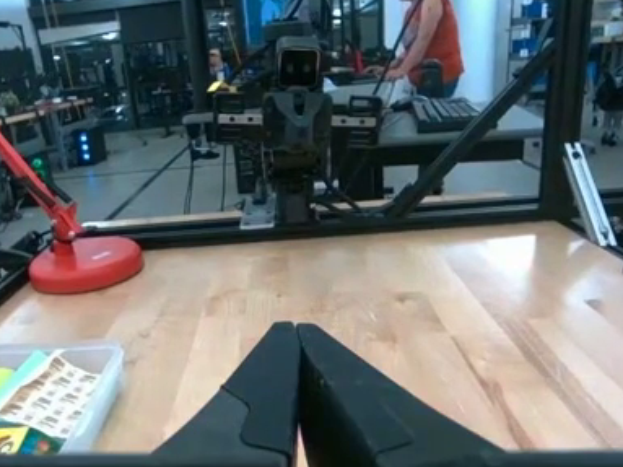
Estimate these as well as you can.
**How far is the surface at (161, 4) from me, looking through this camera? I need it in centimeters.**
491.2 cm

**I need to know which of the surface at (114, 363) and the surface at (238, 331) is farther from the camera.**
the surface at (238, 331)

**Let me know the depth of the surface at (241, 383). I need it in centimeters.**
7.6 cm

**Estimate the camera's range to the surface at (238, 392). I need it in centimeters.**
7.2 cm

